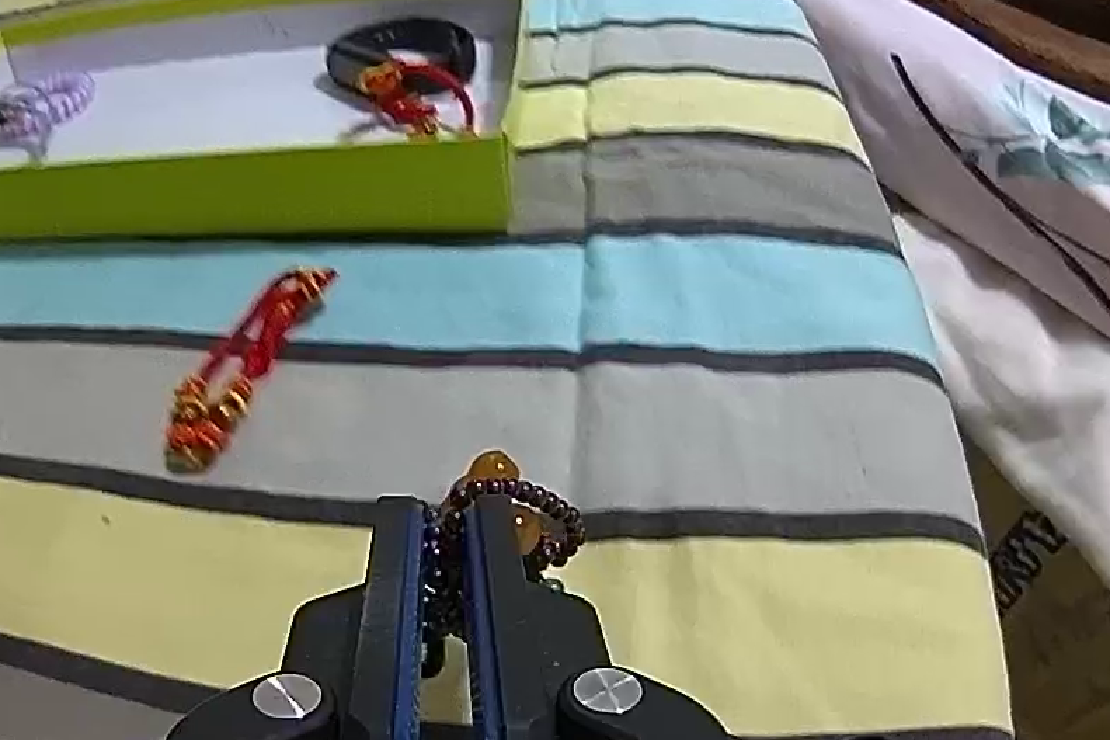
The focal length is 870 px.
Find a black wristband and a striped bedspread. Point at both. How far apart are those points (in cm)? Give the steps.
Black wristband: at (427, 38), depth ≈ 35.6 cm
Striped bedspread: at (692, 336), depth ≈ 22.2 cm
Difference across the image ≈ 14.1 cm
Depth difference = 35.6 − 22.2 = 13.4 cm
Straight-line distance = √(difference across the image² + depth difference²) = √(14.1² + 13.4²) = 19.5 cm
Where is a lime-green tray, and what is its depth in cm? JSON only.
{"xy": [365, 184], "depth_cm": 26.2}
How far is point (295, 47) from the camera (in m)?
0.392
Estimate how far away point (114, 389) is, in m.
0.236
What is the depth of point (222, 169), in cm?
26.3
